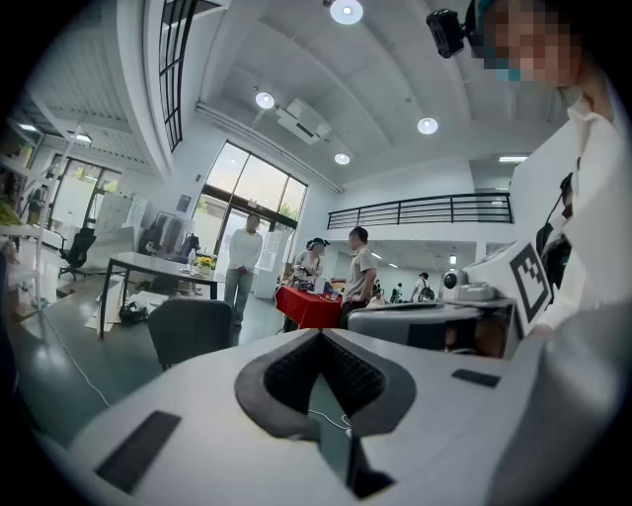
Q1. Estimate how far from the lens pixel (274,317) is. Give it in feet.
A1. 8.8 ft

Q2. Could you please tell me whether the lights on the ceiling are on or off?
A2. The ceiling lights are on.

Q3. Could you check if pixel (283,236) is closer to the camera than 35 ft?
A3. Yes

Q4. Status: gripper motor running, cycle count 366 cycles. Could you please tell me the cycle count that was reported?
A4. 366 cycles

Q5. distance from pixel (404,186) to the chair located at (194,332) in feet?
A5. 18.7 ft

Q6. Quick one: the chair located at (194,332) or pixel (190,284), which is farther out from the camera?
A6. Pixel (190,284)

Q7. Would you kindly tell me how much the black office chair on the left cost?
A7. I can't tell from the photo.

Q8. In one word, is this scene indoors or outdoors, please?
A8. Indoors

